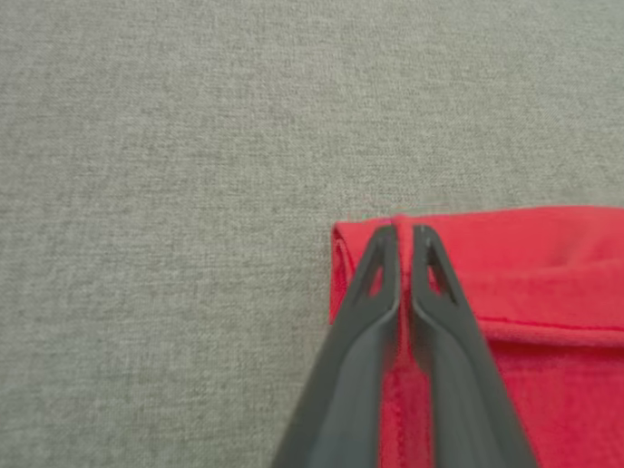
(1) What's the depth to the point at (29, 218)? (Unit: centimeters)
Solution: I'd say 13.9 centimeters.
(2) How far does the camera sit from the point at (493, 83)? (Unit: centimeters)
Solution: Approximately 17.7 centimeters.
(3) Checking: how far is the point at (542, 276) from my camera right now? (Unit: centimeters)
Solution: Depth: 12.6 centimeters.
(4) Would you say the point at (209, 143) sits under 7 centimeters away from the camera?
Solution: no
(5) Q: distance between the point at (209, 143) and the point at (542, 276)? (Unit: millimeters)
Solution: approx 115 millimeters
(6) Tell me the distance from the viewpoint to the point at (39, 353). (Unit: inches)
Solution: Around 4.8 inches.
